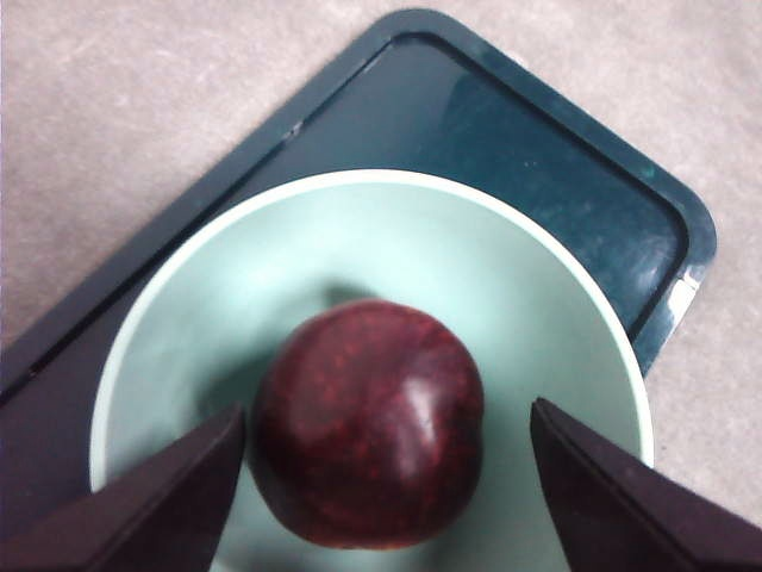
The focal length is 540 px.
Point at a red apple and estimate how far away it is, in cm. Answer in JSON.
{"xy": [369, 404], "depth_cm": 11.5}
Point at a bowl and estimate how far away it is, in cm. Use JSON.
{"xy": [426, 243], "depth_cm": 15.7}
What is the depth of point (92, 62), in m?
0.209
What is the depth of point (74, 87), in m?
0.204
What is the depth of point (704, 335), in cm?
20.4
